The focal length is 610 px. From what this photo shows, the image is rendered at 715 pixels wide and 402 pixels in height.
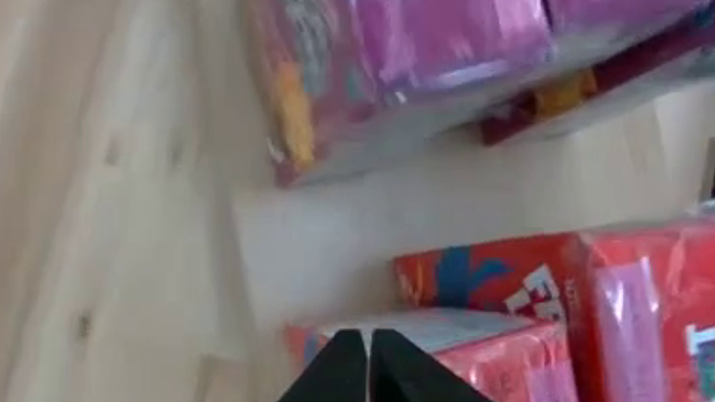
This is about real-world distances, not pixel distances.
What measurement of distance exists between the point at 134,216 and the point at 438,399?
0.208 metres

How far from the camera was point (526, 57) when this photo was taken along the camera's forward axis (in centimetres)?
13.5

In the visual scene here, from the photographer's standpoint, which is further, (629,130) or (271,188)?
(629,130)

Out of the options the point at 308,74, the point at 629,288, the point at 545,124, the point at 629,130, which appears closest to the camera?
the point at 629,288

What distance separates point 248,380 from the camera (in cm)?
26.0

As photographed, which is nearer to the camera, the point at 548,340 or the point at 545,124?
the point at 548,340

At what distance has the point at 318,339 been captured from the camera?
0.662ft

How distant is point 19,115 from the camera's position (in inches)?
9.69

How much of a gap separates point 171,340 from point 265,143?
0.308 feet

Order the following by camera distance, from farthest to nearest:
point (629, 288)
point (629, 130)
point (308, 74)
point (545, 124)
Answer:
point (629, 130)
point (545, 124)
point (308, 74)
point (629, 288)

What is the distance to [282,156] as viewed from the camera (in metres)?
0.220

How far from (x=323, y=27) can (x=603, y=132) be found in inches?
7.31

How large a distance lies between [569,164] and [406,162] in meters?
0.079

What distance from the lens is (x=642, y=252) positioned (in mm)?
128

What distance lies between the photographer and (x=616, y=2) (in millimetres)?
143

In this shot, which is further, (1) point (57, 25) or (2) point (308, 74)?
(1) point (57, 25)

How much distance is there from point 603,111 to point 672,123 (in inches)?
5.28

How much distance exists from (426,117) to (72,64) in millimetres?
174

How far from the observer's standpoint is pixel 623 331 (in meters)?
0.125

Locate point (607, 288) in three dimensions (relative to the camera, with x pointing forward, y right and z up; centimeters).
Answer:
(12.5, 5.0, -1.8)

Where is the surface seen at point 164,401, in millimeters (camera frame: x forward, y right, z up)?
(247, -83, -85)

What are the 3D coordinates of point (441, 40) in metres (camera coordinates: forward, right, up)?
(0.128, 0.017, 0.032)

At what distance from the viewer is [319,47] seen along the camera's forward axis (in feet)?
0.511
